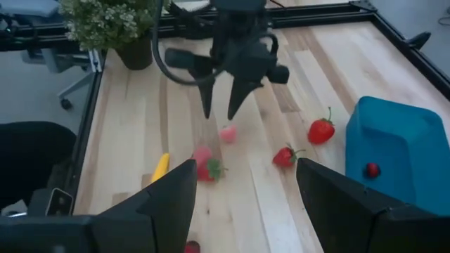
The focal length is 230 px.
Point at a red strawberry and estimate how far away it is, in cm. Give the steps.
Pixel: (320, 133)
Edges: (315, 120), (331, 136)
Apparent size = sqrt((331 - 315)^2 + (136 - 120)^2) = 23 px
Actual size: about 3.8 cm
Distance from the camera = focal length * actual size / apparent size = 230 * 3.8 / 23 = 38.0 cm
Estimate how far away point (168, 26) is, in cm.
59.0
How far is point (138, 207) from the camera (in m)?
0.062
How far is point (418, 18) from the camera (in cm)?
235.8
